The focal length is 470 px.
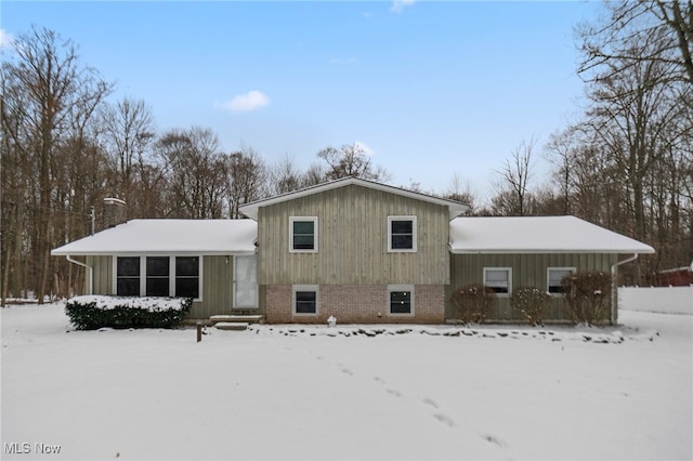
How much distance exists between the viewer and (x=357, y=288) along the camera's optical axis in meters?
15.6

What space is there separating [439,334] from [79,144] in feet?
83.9

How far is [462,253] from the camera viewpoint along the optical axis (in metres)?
15.7

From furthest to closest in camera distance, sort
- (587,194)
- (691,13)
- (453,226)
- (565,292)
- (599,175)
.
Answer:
(587,194) > (599,175) > (453,226) > (565,292) > (691,13)

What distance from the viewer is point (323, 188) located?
15656 millimetres

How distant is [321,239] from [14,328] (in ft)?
36.4

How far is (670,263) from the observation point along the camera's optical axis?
3038 cm

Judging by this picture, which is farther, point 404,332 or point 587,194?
point 587,194

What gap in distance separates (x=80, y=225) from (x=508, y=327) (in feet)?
86.7

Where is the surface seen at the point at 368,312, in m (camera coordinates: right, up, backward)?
(0.74, -2.73, -15.55)

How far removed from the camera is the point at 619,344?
12.5m

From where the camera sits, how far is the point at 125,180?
107ft

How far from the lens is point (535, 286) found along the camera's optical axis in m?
15.9

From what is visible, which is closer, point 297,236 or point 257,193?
point 297,236

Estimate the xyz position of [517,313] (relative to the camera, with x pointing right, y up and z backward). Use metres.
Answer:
(5.76, -2.80, -15.72)

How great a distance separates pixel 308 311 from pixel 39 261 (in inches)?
847

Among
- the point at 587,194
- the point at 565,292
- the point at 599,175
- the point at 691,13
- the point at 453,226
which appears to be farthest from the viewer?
the point at 587,194

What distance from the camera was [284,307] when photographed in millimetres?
15781

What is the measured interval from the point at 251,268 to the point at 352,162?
78.8ft

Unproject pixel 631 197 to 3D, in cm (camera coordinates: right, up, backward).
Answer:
(1887, 218, -3078)

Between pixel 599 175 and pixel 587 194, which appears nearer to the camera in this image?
pixel 599 175

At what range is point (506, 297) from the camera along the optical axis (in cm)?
1588

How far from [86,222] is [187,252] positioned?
57.3ft
